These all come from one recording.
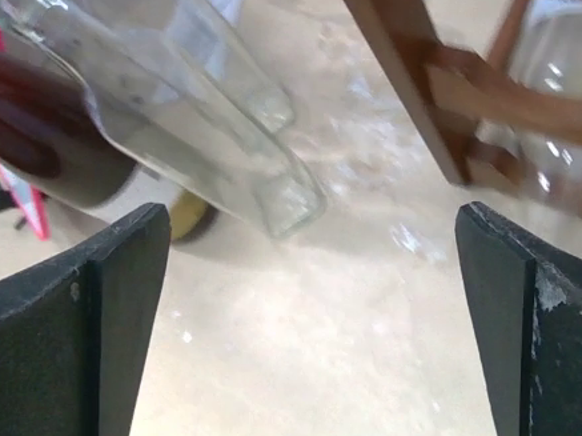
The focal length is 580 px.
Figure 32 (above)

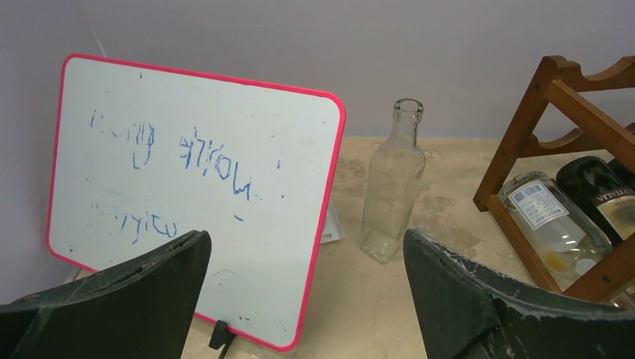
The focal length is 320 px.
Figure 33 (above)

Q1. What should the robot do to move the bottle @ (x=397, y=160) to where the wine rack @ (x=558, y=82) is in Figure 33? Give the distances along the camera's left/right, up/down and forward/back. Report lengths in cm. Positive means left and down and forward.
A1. [-19.5, -9.4, +1.5]

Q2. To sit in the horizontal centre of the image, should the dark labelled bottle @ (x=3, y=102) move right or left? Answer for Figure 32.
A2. right

